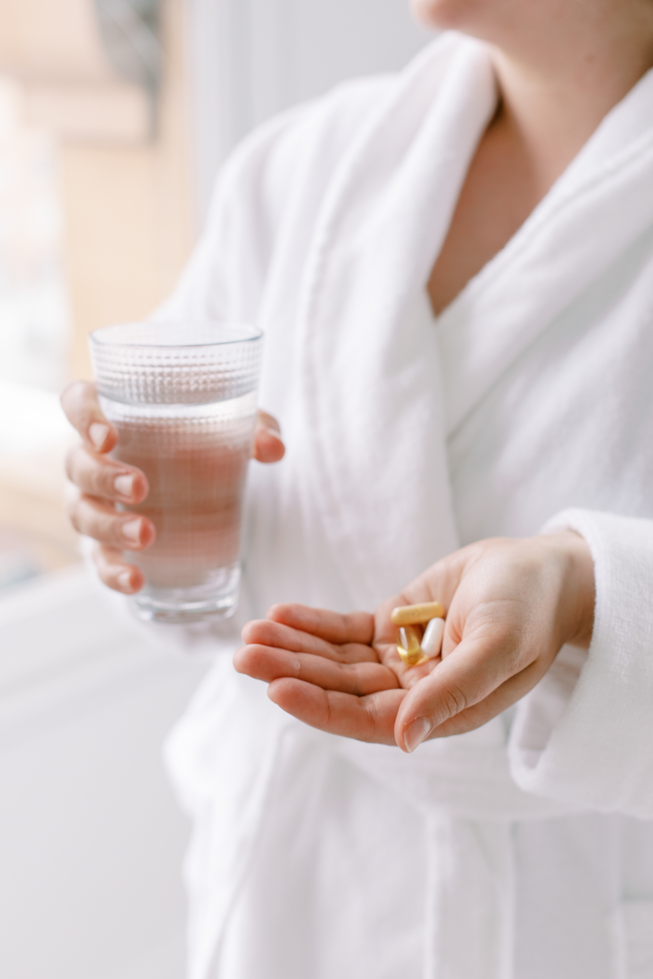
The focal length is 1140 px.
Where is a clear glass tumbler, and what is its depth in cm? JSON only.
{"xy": [184, 452], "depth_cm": 52.8}
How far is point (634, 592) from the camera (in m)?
0.496
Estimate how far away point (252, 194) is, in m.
0.689
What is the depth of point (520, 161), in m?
0.618
